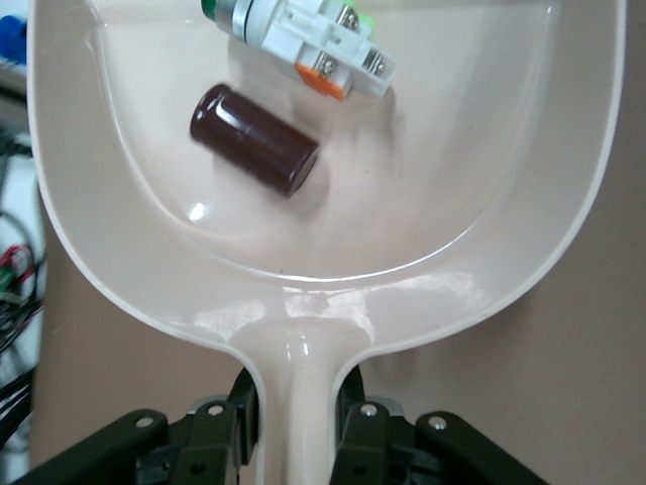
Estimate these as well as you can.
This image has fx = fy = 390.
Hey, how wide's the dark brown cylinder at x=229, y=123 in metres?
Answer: about 0.030 metres
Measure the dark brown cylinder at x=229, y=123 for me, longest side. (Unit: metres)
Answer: about 0.065 metres
